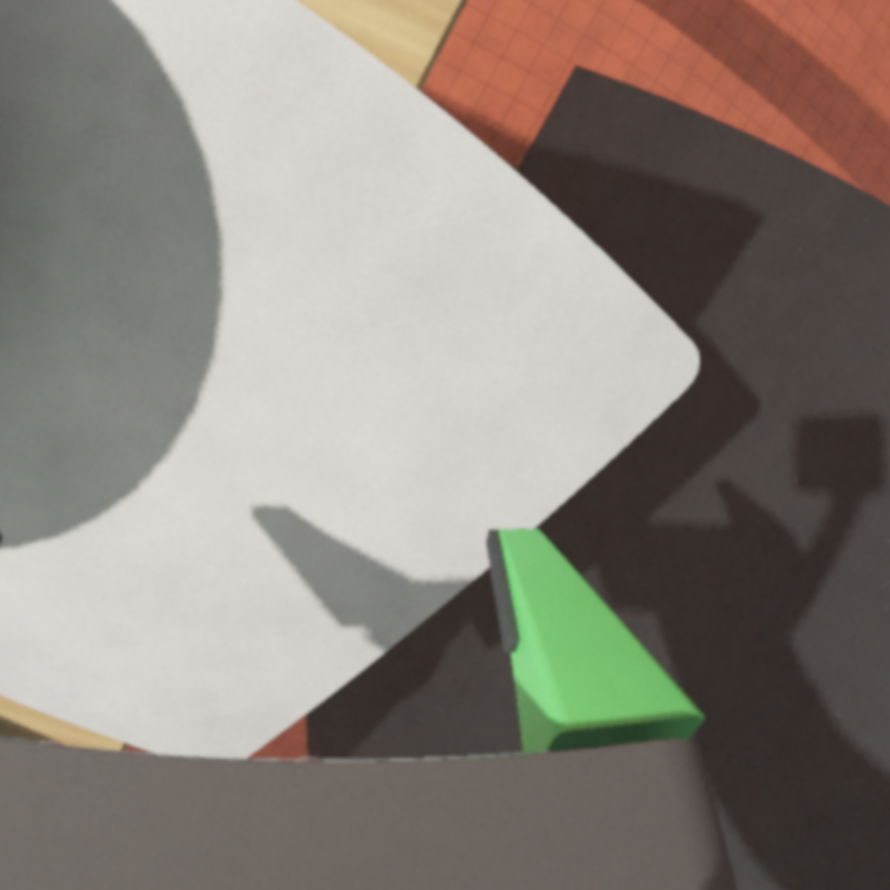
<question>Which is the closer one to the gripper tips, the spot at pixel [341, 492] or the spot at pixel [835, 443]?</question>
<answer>The spot at pixel [341, 492].</answer>
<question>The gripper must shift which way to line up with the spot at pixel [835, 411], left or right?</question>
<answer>Right.</answer>
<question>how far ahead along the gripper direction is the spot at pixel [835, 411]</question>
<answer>20.0 centimeters.</answer>
